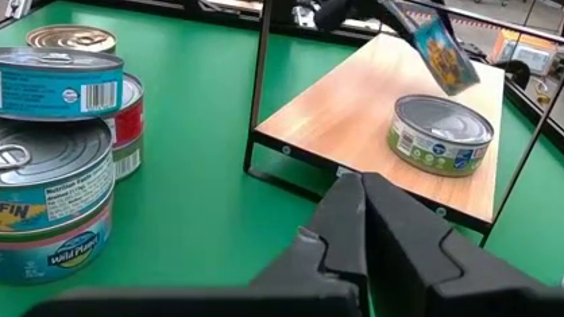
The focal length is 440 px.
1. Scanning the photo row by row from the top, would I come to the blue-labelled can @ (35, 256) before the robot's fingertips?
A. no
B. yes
A
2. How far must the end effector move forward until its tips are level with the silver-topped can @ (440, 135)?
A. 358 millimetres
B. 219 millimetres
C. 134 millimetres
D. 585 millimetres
B
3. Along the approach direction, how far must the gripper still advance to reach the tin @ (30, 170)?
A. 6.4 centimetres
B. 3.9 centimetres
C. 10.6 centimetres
C
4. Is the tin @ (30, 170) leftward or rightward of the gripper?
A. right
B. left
B
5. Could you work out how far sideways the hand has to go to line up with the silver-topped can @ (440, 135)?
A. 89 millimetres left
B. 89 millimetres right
B
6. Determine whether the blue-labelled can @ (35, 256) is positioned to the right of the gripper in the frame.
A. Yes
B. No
B
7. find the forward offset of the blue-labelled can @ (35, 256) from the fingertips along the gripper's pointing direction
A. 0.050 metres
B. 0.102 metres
B
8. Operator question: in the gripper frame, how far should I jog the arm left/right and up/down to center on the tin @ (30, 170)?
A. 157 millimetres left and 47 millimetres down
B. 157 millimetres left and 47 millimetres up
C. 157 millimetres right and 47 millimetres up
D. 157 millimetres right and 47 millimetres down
A
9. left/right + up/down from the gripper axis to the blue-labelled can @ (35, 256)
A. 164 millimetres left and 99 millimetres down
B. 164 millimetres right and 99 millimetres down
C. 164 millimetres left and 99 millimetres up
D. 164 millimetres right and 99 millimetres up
A
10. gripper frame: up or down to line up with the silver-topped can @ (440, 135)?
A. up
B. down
B
